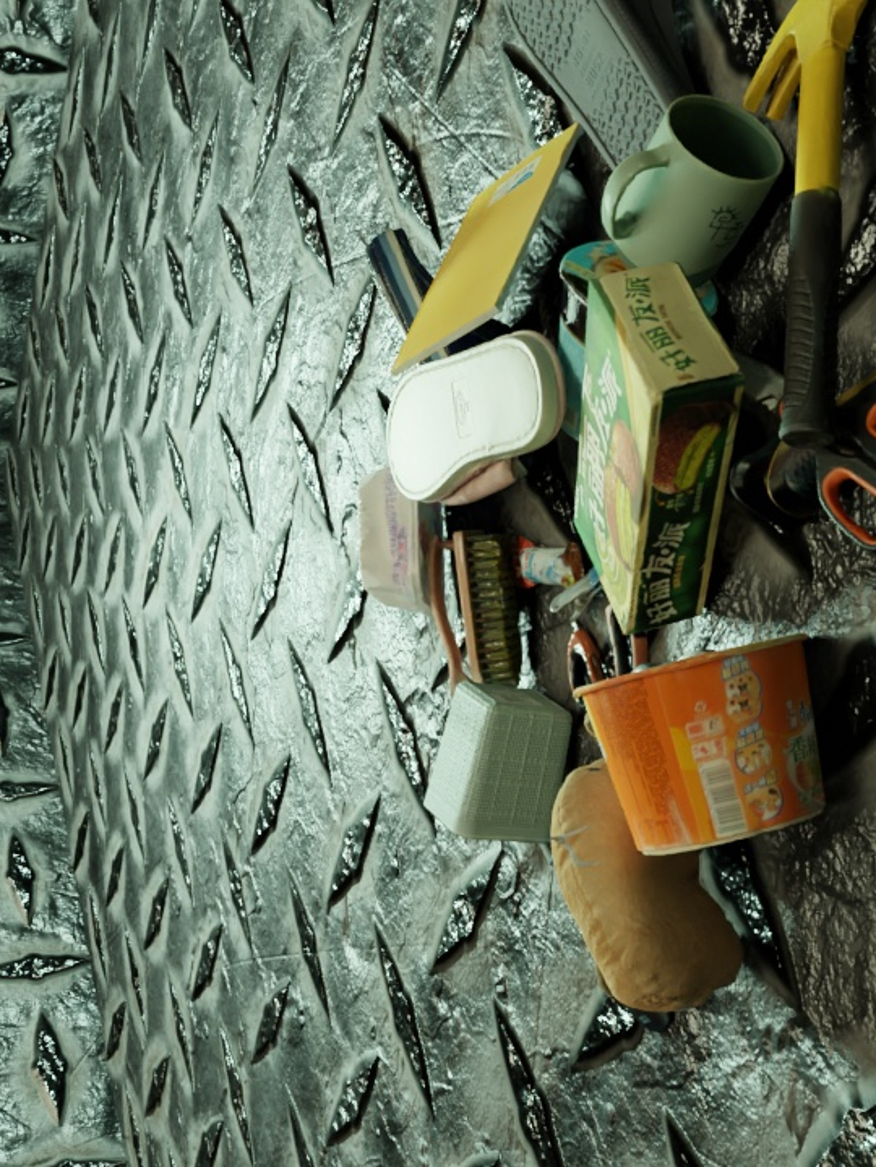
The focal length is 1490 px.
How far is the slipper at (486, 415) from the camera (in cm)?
114.0
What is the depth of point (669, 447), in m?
0.954
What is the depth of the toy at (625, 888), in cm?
100.8
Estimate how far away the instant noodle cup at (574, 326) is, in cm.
105.3
